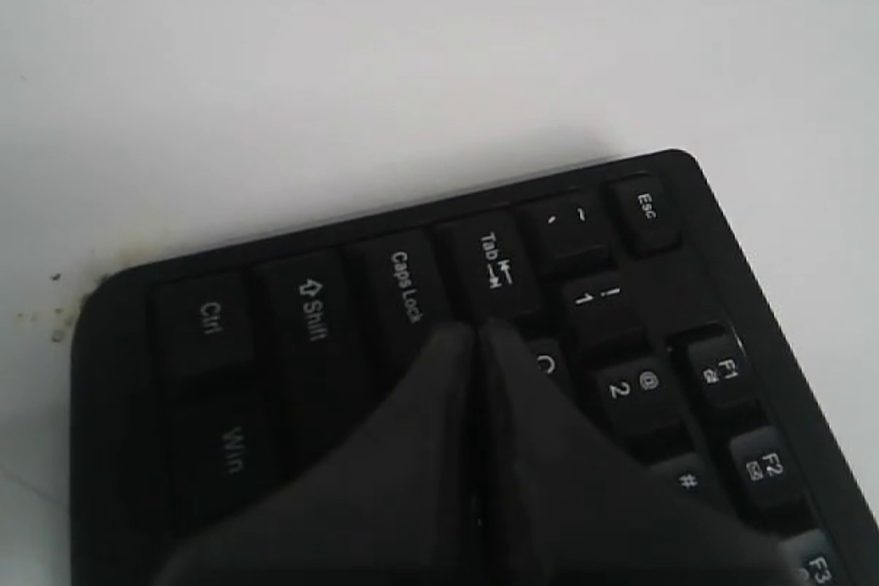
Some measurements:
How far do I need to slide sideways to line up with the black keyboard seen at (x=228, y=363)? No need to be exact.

The TCP must translate sideways to align with the black keyboard seen at (x=228, y=363), by 2 inches to the left.

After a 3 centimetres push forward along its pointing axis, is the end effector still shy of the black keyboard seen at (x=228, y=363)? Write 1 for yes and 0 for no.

0

